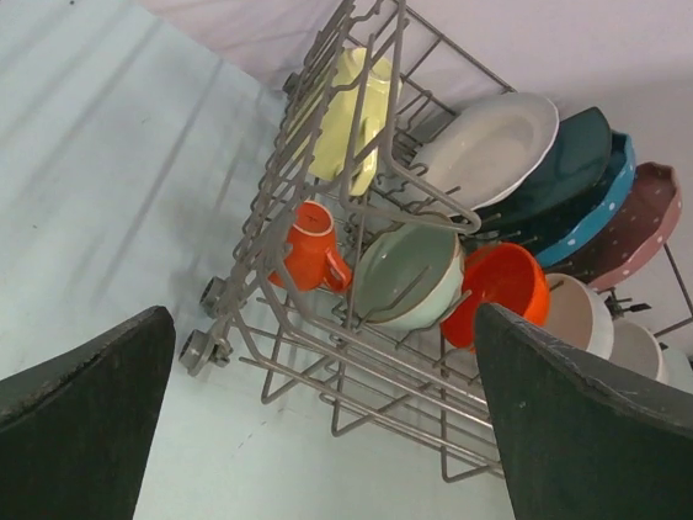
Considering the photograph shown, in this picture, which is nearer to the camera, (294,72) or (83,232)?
(83,232)

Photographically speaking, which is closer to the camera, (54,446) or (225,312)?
(54,446)

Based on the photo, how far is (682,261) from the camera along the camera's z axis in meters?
0.817

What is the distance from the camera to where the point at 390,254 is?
1.662ft

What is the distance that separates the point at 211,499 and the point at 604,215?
445mm

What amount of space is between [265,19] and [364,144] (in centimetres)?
24.3

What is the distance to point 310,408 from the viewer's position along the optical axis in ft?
1.360

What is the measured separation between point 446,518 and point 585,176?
1.147 feet

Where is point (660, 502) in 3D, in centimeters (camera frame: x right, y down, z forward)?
(3.8, 3.0, 6.8)

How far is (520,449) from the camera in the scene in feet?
0.381

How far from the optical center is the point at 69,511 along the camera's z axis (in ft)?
0.293

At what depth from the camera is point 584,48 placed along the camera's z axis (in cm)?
59.8

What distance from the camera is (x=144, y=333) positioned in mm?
124

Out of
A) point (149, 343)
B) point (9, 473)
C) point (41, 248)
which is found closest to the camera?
point (9, 473)

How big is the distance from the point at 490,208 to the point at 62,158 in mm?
426

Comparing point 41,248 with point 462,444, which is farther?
point 462,444

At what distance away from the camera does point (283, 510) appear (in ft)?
1.172

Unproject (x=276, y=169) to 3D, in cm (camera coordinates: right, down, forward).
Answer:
(-6.9, -8.4, 48.6)

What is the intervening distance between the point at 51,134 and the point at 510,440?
0.420 m

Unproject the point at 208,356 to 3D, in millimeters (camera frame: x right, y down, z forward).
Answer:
(-100, 67, 371)

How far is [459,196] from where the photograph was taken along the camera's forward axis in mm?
580

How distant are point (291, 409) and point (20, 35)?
15.67 inches

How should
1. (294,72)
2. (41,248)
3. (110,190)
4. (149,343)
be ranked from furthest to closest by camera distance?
(294,72), (110,190), (41,248), (149,343)
